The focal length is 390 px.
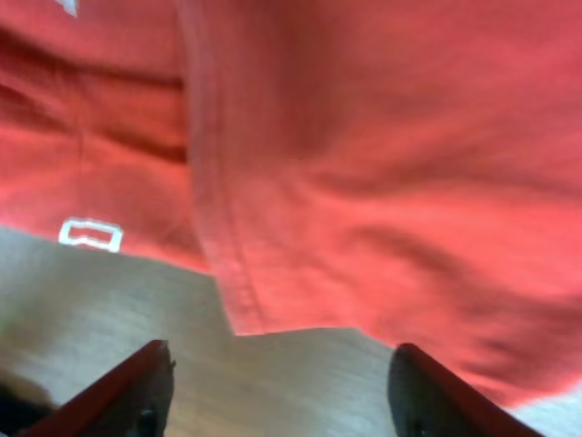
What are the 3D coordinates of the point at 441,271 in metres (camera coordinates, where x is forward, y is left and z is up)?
(0.192, -0.073, -0.025)

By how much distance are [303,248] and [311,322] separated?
4.9 centimetres

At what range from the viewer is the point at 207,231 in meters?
0.208

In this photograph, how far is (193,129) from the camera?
0.186m

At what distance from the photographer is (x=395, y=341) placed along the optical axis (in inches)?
8.55

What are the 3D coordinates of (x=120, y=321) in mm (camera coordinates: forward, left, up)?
(268, 118, -71)

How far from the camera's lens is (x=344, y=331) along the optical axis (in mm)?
223

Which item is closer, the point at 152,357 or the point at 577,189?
the point at 152,357

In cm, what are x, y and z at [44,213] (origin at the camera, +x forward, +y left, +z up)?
(22.5, 14.4, 0.3)

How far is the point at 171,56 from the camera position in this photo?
0.178 metres

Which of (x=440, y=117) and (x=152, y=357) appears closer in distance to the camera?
(x=152, y=357)

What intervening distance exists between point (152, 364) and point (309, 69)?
0.130m

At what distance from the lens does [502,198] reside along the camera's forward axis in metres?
0.169

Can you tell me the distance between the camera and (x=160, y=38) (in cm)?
17.6

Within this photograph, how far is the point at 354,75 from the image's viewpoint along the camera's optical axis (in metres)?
0.162

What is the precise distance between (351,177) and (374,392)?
13.8 cm

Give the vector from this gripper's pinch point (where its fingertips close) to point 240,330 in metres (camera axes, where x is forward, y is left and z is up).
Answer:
(0.146, 0.028, -0.034)

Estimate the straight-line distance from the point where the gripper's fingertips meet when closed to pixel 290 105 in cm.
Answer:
11.4

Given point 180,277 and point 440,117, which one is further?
point 180,277

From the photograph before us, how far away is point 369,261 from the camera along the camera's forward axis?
0.654 feet

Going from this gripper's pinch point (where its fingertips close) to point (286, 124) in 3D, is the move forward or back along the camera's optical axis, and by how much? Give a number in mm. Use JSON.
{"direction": "forward", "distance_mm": 82}

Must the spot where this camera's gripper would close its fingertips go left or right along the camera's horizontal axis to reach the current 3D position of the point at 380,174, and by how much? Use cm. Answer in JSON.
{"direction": "right", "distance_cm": 4.3}

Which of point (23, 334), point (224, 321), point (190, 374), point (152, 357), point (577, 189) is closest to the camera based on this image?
point (152, 357)

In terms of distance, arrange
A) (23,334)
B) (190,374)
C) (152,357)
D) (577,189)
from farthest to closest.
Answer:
(23,334), (190,374), (577,189), (152,357)

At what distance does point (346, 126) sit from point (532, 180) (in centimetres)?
8.0

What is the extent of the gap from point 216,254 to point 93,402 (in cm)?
15.2

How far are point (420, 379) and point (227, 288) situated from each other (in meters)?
0.161
